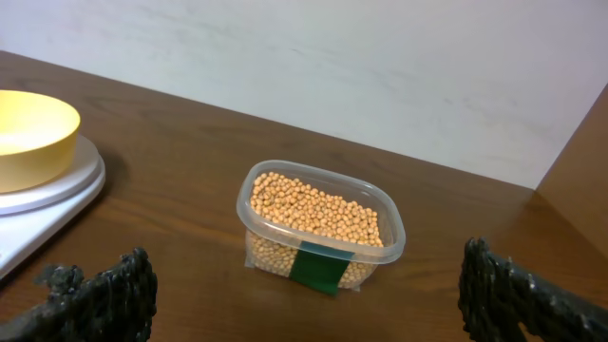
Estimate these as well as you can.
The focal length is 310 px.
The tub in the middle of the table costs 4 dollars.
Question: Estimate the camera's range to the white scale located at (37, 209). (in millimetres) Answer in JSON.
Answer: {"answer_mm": 264}

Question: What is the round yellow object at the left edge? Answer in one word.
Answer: Bowl

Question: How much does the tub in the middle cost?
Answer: The tub costs 4 dollars.

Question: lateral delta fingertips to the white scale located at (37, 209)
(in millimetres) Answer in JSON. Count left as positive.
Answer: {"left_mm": 229}

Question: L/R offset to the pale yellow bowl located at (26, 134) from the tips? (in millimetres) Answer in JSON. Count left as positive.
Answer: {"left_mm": 275}

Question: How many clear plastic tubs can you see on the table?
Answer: Just one

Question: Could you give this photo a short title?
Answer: Tabletop with Tub and Bowl

